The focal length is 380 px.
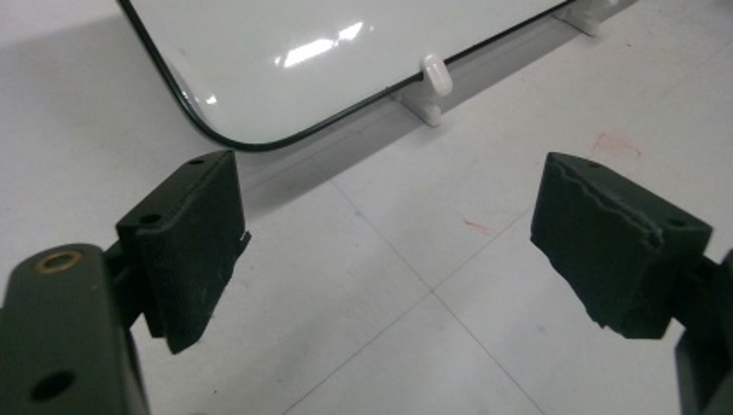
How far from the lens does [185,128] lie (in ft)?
0.67

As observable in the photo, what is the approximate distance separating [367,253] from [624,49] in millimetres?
262

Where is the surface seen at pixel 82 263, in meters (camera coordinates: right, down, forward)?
(-0.050, 0.010, 0.066)

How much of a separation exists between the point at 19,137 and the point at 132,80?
0.06 m

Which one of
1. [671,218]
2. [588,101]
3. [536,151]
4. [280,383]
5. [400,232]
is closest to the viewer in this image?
[671,218]

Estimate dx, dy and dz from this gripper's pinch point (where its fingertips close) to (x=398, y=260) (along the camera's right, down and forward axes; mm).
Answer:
(10, 28, 62)

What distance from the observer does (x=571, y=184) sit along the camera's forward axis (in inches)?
3.36

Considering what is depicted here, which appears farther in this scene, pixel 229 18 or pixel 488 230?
pixel 488 230

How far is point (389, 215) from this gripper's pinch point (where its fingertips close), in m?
0.07

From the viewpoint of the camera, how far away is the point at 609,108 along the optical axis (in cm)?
24.0

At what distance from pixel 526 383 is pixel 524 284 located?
0.137 ft

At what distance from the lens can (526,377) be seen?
0.15 m

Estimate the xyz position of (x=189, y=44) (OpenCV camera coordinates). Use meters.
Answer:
(-0.069, -0.063, 0.144)

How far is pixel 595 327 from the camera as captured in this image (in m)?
0.16

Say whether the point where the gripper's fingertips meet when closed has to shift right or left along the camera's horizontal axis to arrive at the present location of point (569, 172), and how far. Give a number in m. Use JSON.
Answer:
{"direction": "right", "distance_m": 0.042}

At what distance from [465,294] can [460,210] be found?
4.4cm

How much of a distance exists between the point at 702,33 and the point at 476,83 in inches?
8.51

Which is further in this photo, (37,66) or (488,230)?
(37,66)

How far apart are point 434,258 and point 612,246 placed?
0.10 metres

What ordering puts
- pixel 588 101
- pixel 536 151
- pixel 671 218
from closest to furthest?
pixel 671 218
pixel 536 151
pixel 588 101

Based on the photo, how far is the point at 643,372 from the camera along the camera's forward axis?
0.495 feet

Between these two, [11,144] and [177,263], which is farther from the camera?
[11,144]

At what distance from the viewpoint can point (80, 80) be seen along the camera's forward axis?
0.22m

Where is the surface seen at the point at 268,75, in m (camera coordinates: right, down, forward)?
(-0.041, -0.056, 0.159)

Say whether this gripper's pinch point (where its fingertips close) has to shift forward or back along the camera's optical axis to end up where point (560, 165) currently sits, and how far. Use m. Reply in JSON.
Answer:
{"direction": "back", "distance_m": 0.019}

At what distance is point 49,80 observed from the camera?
0.703ft

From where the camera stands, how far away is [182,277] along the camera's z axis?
72mm
